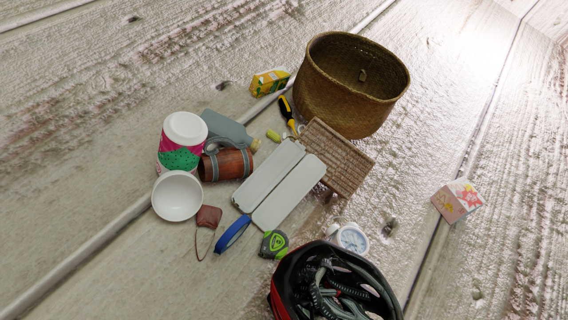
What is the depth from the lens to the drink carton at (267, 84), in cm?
117.6
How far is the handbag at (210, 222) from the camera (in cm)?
84.9
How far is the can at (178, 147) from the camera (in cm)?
86.1
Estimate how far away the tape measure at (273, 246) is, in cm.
88.1
